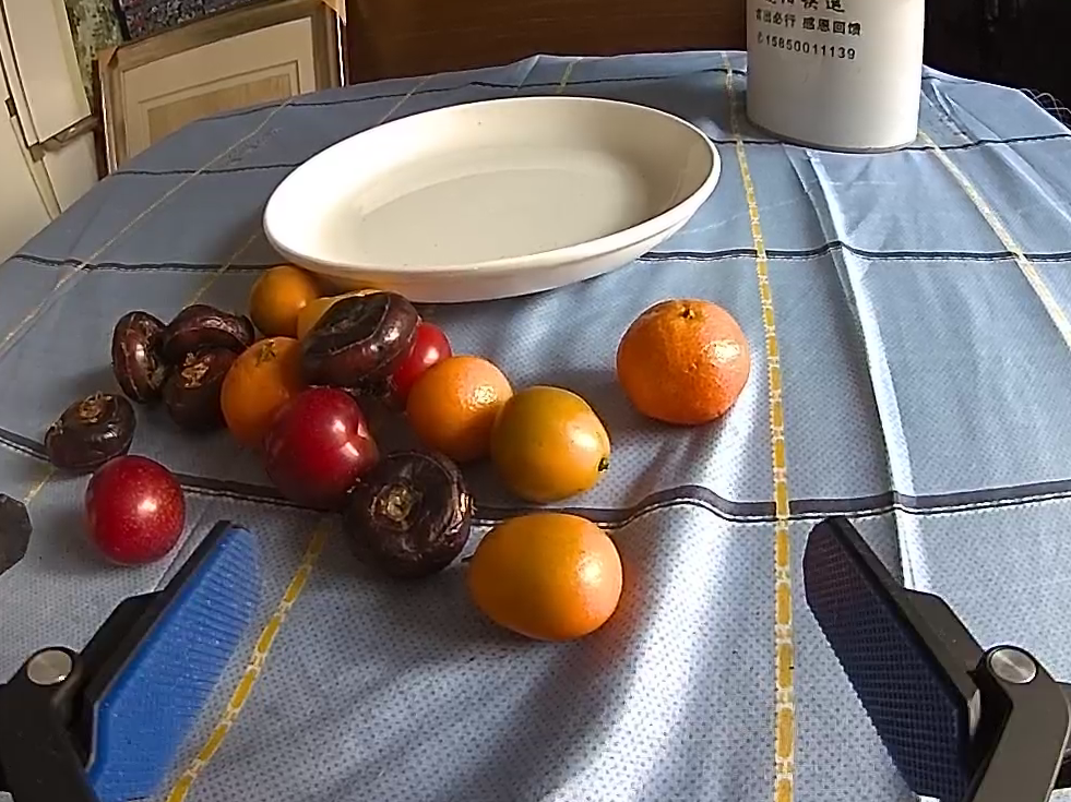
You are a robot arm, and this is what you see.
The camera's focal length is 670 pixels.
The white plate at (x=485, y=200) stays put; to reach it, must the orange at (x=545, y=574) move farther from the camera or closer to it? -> Farther.
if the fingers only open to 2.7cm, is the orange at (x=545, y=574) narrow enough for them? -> No.
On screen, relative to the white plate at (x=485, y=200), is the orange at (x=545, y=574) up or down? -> Down.
